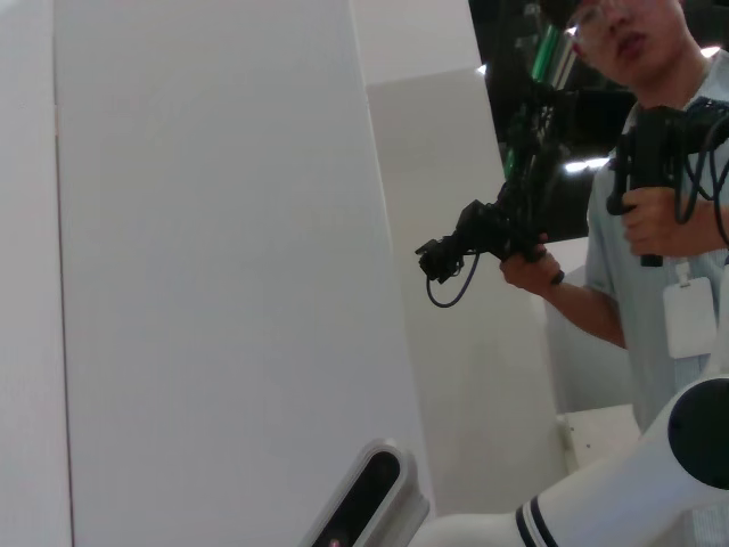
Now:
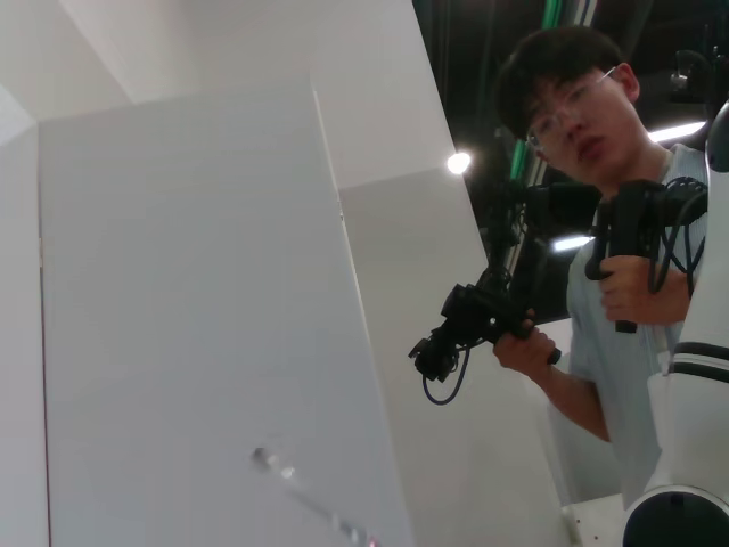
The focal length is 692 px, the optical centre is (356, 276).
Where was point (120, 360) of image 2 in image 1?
[137, 236]
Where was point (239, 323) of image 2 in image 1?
[259, 206]
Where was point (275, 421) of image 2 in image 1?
[292, 305]
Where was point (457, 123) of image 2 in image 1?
[480, 29]
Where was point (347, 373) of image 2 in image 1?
[367, 262]
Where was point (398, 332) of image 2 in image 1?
[408, 238]
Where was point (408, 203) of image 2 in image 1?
[427, 106]
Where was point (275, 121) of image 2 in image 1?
out of view
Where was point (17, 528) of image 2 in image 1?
[34, 391]
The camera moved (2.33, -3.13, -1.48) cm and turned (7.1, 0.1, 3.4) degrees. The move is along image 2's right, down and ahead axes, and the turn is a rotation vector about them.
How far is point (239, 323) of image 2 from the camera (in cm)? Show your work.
Same point in image 1: (259, 206)
Lens distortion: small
Without the rotation = (259, 206) rotated by (-7.1, -0.1, -3.4) degrees = (257, 298)
Disparity in y = 298 - 323 = -25 px
Pixels from centre = 298 - 276 = 22 px
Depth = (focal length · move down - pixels from centre · move ahead) / disparity = (692 · (-3.13) - 22 · (-1.48)) / (-25) = (-2165.96 - (-32.56)) / (-25) = -2133.4 / (-25) = 85.3 cm
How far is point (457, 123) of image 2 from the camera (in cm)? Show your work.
Same point in image 1: (480, 29)
Lens distortion: small
Without the rotation = (480, 29) rotated by (-7.1, -0.1, -3.4) degrees = (462, 116)
Disparity in y = 116 - 123 = -7 px, too small to triangulate
Estimated depth ≈ 552.0 cm
